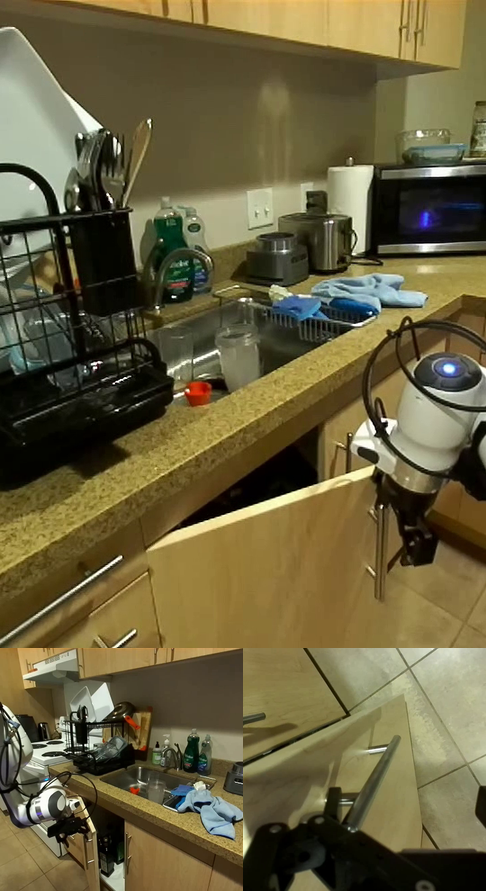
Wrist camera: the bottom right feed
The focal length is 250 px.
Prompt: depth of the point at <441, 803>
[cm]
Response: Its depth is about 85 cm.

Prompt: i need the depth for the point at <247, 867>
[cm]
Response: Looks like 9 cm.

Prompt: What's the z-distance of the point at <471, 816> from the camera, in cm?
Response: It's about 84 cm away.

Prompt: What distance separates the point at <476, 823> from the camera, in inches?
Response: The camera is 33 in from the point at <476, 823>.

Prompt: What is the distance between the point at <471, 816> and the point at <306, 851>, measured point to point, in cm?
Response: Approximately 84 cm.

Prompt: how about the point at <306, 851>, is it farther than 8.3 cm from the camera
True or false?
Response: true

